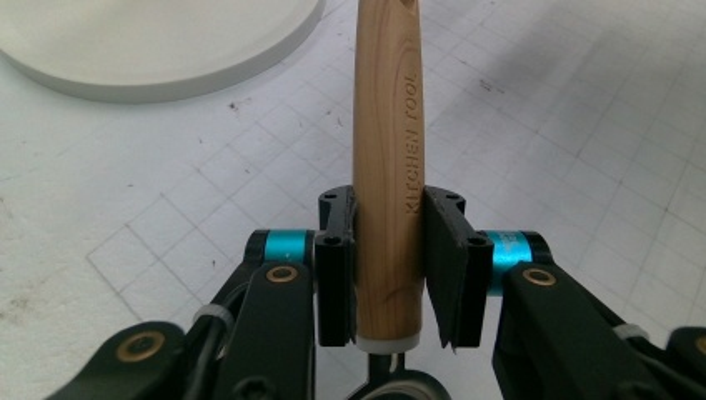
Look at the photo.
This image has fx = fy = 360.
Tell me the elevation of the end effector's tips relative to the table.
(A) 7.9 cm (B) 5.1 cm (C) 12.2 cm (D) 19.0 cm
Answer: B
